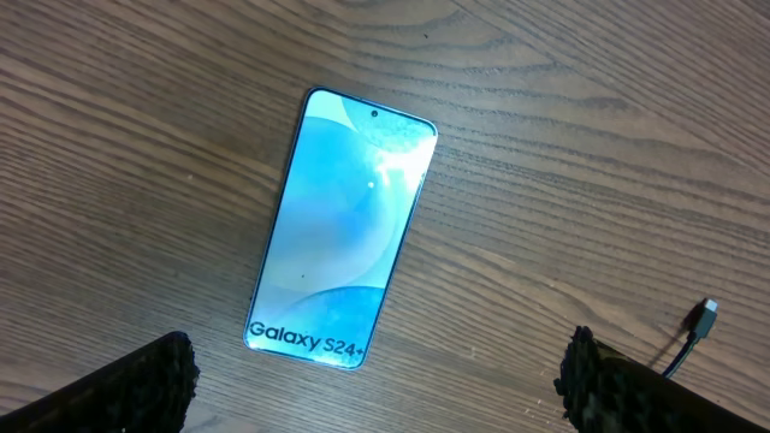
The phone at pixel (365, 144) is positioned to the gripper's left.
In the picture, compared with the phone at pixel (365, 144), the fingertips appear lower.
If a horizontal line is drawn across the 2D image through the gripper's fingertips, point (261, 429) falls below it.
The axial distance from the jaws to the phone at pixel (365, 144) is 14.1cm.
